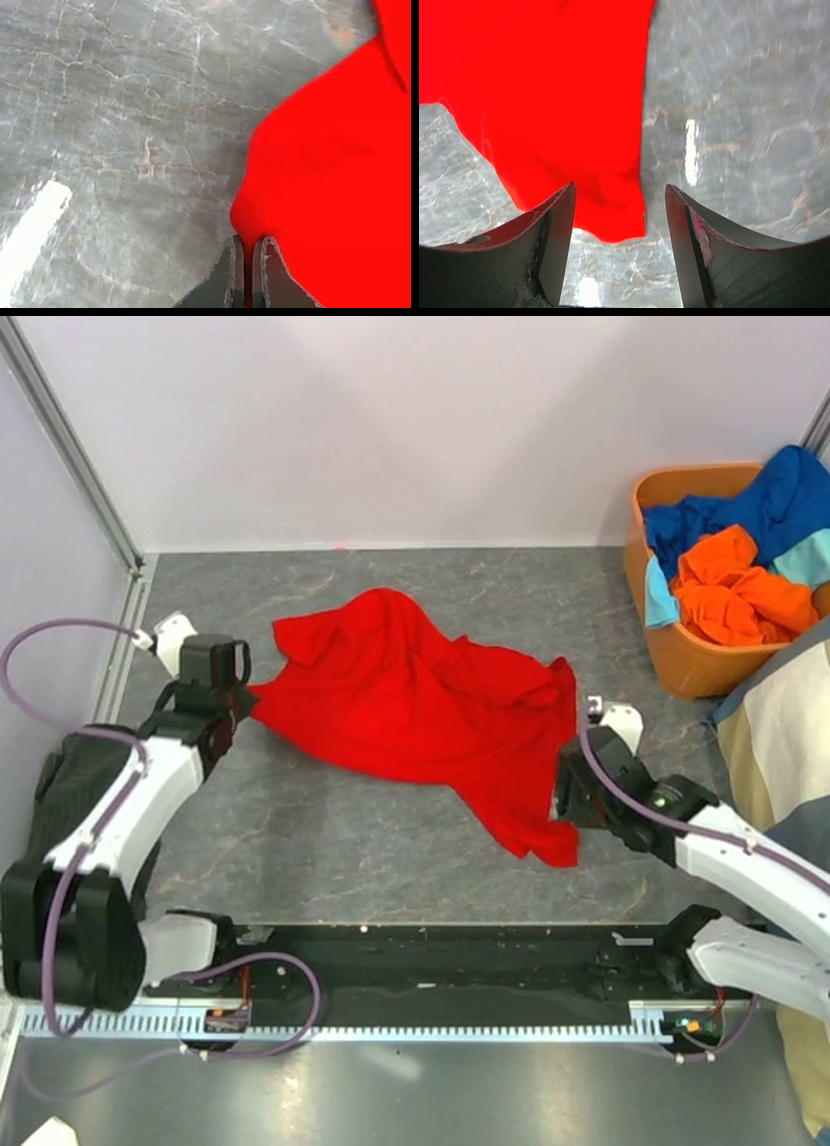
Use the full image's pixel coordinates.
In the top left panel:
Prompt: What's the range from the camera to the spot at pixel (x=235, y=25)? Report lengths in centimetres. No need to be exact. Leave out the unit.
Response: 29

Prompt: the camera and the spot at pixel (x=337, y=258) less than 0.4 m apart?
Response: yes

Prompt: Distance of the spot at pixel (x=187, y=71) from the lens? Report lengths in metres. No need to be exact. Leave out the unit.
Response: 0.28

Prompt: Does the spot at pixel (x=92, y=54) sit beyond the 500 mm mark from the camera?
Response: no

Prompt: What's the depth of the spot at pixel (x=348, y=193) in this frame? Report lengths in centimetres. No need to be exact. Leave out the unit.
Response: 27

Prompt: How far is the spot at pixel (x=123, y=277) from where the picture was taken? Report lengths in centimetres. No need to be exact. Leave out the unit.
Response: 27

